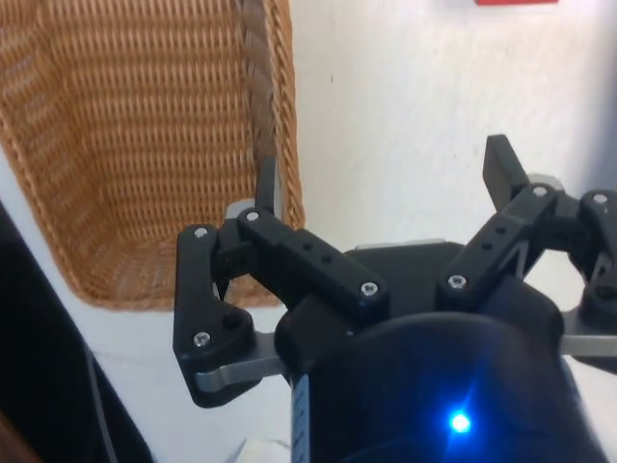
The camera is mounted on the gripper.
<question>Between the spot at pixel (x=280, y=70) and the spot at pixel (x=313, y=68), which is at greater depth?</question>
<answer>the spot at pixel (x=313, y=68)</answer>
<question>Measured from the camera, is the spot at pixel (x=124, y=365) farther than the spot at pixel (x=94, y=124)? Yes or no?</question>
<answer>yes</answer>
<question>So how far away from us is the spot at pixel (x=62, y=246) in this picture? No need to be exact.</question>
<answer>approx. 0.46 metres</answer>
<question>What's the range from the camera to the spot at pixel (x=109, y=165)? No need to be exact.</question>
<answer>approx. 0.47 metres</answer>
<question>distance from camera to the spot at pixel (x=240, y=294)? No need to be exact.</question>
<answer>approx. 0.50 metres</answer>
<question>How far would I have to move to get from the spot at pixel (x=240, y=294) to the spot at pixel (x=94, y=124) in a straight line? No need to be exact.</question>
<answer>approx. 0.18 metres</answer>
